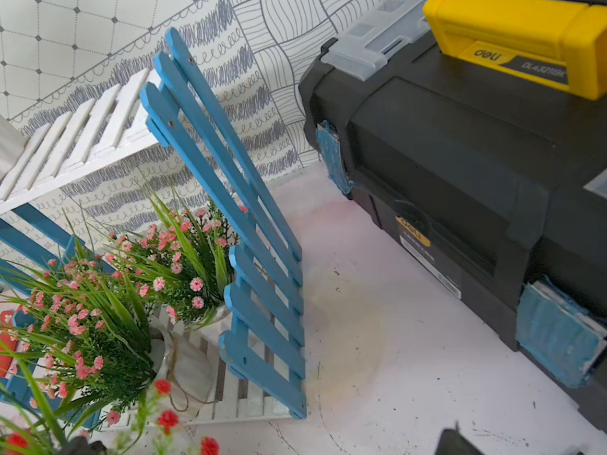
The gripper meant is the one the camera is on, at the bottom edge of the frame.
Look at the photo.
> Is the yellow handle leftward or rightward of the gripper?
right
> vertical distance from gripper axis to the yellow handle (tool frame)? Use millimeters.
104 up
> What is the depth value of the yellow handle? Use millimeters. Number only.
216
